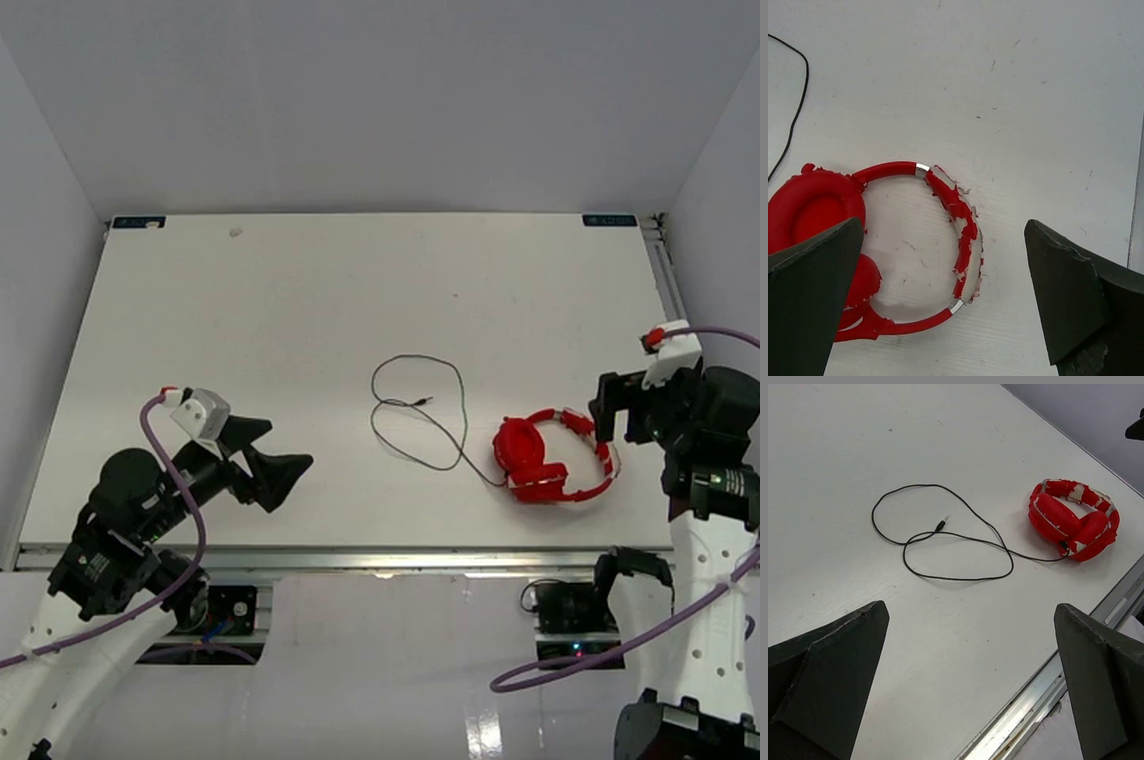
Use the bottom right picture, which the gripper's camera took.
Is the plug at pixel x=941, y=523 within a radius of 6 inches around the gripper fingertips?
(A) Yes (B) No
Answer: (B) No
